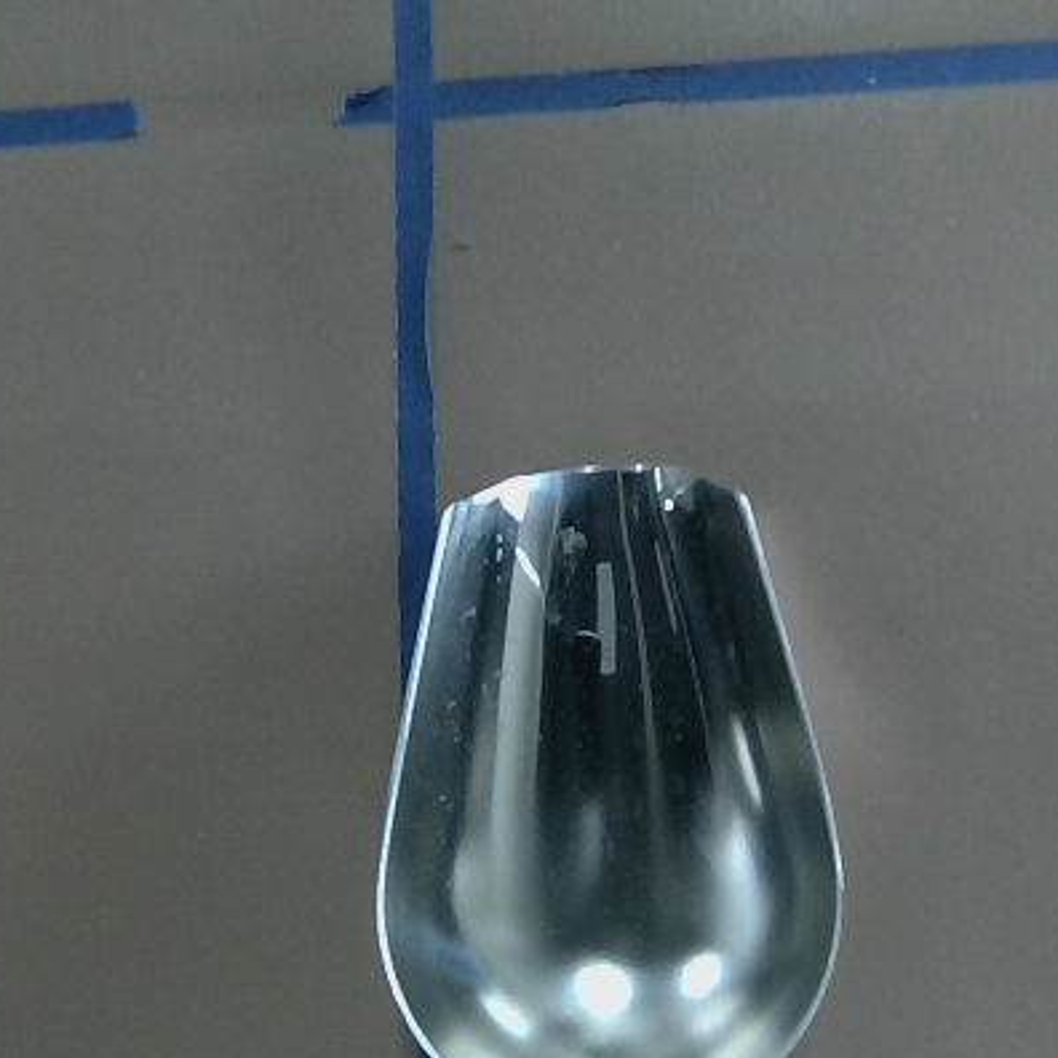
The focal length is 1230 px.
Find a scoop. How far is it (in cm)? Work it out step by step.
Pixel: (613, 866)
Edges: (380, 873), (840, 873)
Span in pixels = 840 − 380 = 460 px
True span ≈ 10.7 cm
Depth = focal length × true span / span in pixels = 1230 × 10.7 / 460 = 28.6 cm
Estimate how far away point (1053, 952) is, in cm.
29.0
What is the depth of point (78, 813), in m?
0.311
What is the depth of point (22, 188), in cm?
31.7
